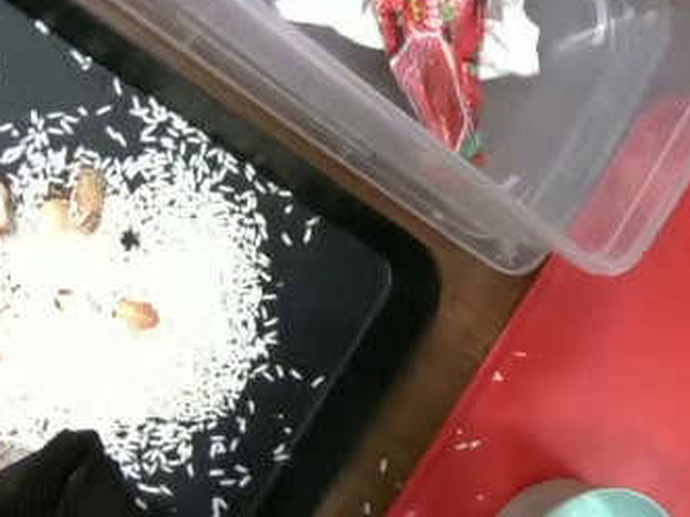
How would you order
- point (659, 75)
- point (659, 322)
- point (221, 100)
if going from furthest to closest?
point (659, 322), point (659, 75), point (221, 100)

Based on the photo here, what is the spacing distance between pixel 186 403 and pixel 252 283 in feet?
0.20

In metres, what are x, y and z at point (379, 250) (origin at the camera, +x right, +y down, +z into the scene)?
(0.018, -0.004, 0.328)

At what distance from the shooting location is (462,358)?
1.148ft

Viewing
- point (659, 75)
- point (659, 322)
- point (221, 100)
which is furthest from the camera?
point (659, 322)

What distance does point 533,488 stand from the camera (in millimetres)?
361

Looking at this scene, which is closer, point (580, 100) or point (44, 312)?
point (44, 312)

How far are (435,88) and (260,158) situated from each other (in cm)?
8.5

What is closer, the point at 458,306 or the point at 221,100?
the point at 221,100

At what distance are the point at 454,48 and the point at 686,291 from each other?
211mm

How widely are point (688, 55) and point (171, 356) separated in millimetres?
277

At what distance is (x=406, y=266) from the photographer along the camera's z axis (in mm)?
323

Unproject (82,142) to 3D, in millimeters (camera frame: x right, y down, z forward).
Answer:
(-107, -49, 296)

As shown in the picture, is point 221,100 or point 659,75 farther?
point 659,75

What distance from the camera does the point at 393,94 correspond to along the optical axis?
12.76 inches

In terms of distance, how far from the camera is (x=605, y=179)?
12.45 inches

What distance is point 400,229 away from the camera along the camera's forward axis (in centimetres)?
30.7

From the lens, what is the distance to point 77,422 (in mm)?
302

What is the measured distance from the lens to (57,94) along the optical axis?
292mm

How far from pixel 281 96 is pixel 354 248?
0.08 metres

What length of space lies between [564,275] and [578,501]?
12.2 cm

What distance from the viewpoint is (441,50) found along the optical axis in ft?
0.98

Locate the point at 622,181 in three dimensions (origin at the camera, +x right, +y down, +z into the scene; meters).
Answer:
(0.126, -0.035, 0.291)
